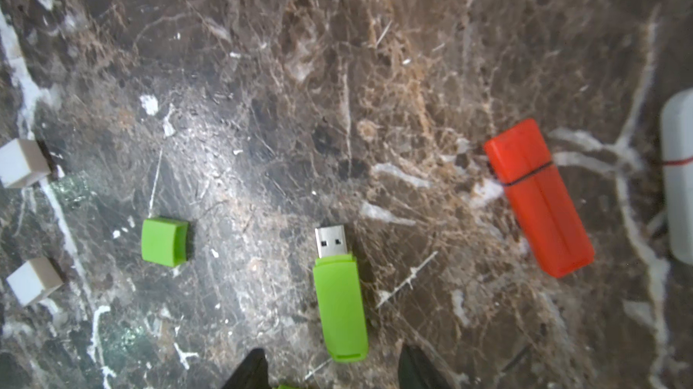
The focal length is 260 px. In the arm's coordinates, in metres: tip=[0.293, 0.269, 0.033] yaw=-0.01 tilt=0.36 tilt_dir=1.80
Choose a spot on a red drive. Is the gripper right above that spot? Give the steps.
Red drive: pixel (518, 154)
Going straight down, the gripper lands at: (339, 338)
Error right in the image ≈ 0.064 m
Error up in the image ≈ 0.072 m
Image right, in the arm's axes = (cos(yaw), sin(yaw)) = (cos(-0.01), sin(-0.01)) = (1.000, -0.010)
Image up, in the arm's axes = (-sin(yaw), cos(yaw)) = (0.010, 1.000)
Move = error right * image right + error up * image up = 0.064 * (1.000, -0.010) + 0.072 * (0.010, 1.000) = (0.065, 0.071) m
New position = tip + move = (0.293, 0.269) + (0.065, 0.071) = (0.358, 0.340) m
Length of the move = sqrt(0.065^2 + 0.071^2) = 0.096 m
Lined up (within 0.02 m)? 0.096 >= 0.02, so no
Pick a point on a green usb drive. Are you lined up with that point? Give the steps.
Green usb drive: pixel (334, 270)
Going straight down, the gripper lands at: (339, 338)
Error right in the image ≈ -0.002 m
Error up in the image ≈ 0.028 m
Image right, in the arm's axes = (cos(yaw), sin(yaw)) = (cos(-0.01), sin(-0.01)) = (1.000, -0.010)
Image up, in the arm's axes = (-sin(yaw), cos(yaw)) = (0.010, 1.000)
Move = error right * image right + error up * image up = -0.002 * (1.000, -0.010) + 0.028 * (0.010, 1.000) = (-0.002, 0.028) m
New position = tip + move = (0.293, 0.269) + (-0.002, 0.028) = (0.291, 0.297) m
Length of the move = sqrt((-0.002)^2 + 0.028^2) = 0.028 m
Lined up (within 0.02 m)? 0.028 >= 0.02, so no
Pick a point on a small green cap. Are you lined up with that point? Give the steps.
Small green cap: pixel (162, 233)
Going straight down, the gripper lands at: (339, 338)
Error right in the image ≈ -0.078 m
Error up in the image ≈ 0.040 m
Image right, in the arm's axes = (cos(yaw), sin(yaw)) = (cos(-0.01), sin(-0.01)) = (1.000, -0.010)
Image up, in the arm's axes = (-sin(yaw), cos(yaw)) = (0.010, 1.000)
Move = error right * image right + error up * image up = -0.078 * (1.000, -0.010) + 0.040 * (0.010, 1.000) = (-0.078, 0.041) m
New position = tip + move = (0.293, 0.269) + (-0.078, 0.041) = (0.215, 0.310) m
Length of the move = sqrt((-0.078)^2 + 0.041^2) = 0.088 m
Lined up (within 0.02 m)? 0.088 >= 0.02, so no
